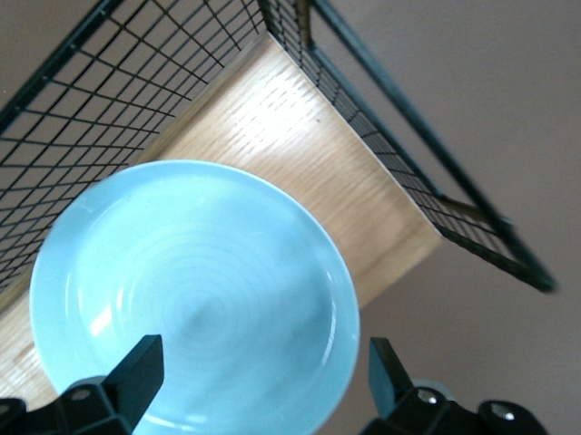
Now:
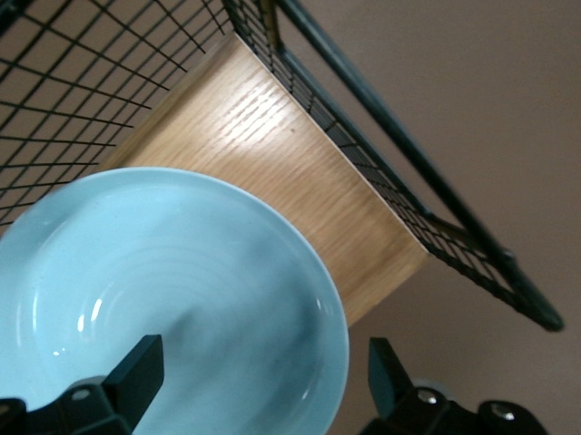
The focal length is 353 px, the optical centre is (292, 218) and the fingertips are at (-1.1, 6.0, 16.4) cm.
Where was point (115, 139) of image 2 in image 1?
[159, 127]
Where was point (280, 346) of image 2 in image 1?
[294, 326]
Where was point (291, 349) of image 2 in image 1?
[305, 328]
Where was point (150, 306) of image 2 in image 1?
[179, 287]
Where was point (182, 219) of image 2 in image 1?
[205, 207]
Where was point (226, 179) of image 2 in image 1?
[250, 169]
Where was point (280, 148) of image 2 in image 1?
[306, 136]
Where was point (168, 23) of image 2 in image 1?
[213, 23]
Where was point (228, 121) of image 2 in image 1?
[260, 111]
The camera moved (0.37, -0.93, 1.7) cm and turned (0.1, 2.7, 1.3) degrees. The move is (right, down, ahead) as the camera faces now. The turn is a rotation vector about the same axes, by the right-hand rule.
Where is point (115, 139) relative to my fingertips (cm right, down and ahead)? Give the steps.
Same point in image 1: (159, 127)
Lens distortion: small
With the camera's turn undone = (159, 127) rotated by (-0.1, -2.7, -1.3) degrees = (138, 129)
Shift in x = 138 - 115 = 23 px
Pixels from centre = 138 - 292 = -154 px
Depth = (focal length · move right - pixels from centre · move ahead) / shift = (353 · 0.37 - (-154) · 1.7) / 23 = (130.61 - (-261.8)) / 23 = 392.41 / 23 = 17.1 cm
Right of the camera = (x - centre x) · depth / focal length = (115 - 292) · 17.1 / 353 = -8.6 cm
Down from the camera = (y - centre y) · depth / focal length = (139 - 218) · 17.1 / 353 = -3.8 cm
From the fingertips = (right, down, depth) - fingertips = (-8.6, -3.8, 17.1) - (-1.1, 6.0, 16.4) = (-7.5, -9.8, 0.7) cm
Between the fingers? no
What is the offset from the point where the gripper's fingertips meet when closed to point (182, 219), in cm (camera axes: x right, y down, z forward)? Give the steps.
Same point in image 1: (205, 207)
Lens distortion: small
With the camera's turn undone = (205, 207) rotated by (-0.1, -2.7, -1.3) degrees = (187, 210)
Shift in y = 210 - 219 = -9 px, too small to triangulate
Estimated depth ≈ 17.0 cm
Right of the camera = (x - centre x) · depth / focal length = (182 - 292) · 17.0 / 353 = -5.3 cm
Down from the camera = (y - centre y) · depth / focal length = (219 - 218) · 17.0 / 353 = 0.0 cm
From the fingertips = (right, down, depth) - fingertips = (-5.3, 0.0, 17.0) - (-1.1, 6.0, 16.4) = (-4.2, -6.0, 0.6) cm
Between the fingers? no
